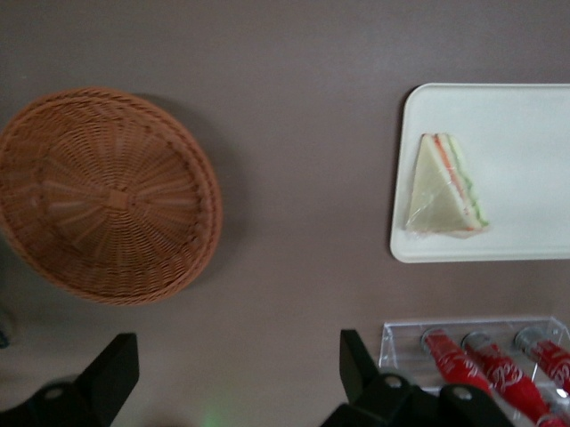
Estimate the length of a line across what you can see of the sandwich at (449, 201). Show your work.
Physical size ≈ 13.0 cm
Opposite edges: (444, 233), (459, 148)
Size in the image = √((459 - 444)² + (233 - 148)²) = 86 px
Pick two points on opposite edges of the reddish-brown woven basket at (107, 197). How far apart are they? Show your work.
Physical size ≈ 29.0 cm
Opposite edges: (111, 89), (111, 303)
Size in the image = 303 - 89 = 214 px
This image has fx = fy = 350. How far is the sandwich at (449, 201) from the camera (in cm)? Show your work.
Distance from the camera = focal length × physical size / size in the image = 350 × 13.0 / 86 = 52.9 cm
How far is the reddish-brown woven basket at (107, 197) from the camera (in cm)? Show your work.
Distance from the camera = focal length × physical size / size in the image = 350 × 29.0 / 214 = 47.4 cm
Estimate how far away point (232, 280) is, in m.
0.549
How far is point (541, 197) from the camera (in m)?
0.526
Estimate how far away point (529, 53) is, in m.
0.460
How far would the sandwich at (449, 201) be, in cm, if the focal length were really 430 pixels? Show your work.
Distance from the camera = focal length × physical size / size in the image = 430 × 13.0 / 86 = 65.0 cm
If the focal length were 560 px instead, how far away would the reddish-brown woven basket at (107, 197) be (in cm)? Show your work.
Distance from the camera = focal length × physical size / size in the image = 560 × 29.0 / 214 = 75.9 cm
